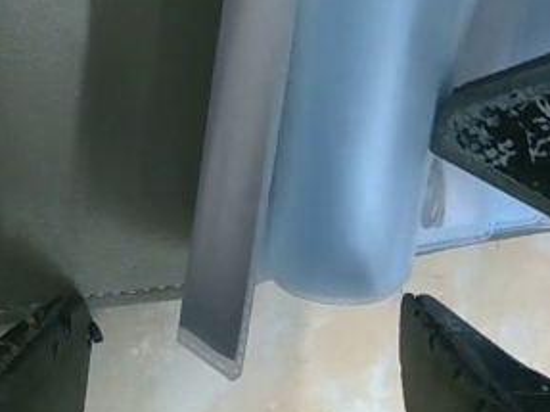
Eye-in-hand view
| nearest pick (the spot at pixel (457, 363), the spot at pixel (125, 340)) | The spot at pixel (457, 363) |
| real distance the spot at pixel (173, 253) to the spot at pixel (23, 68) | 0.046 m |
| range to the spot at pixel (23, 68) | 0.137 m |
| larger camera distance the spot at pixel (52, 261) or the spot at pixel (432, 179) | The spot at pixel (432, 179) |
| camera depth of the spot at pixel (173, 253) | 0.160 m |
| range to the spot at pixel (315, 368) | 0.185 m |
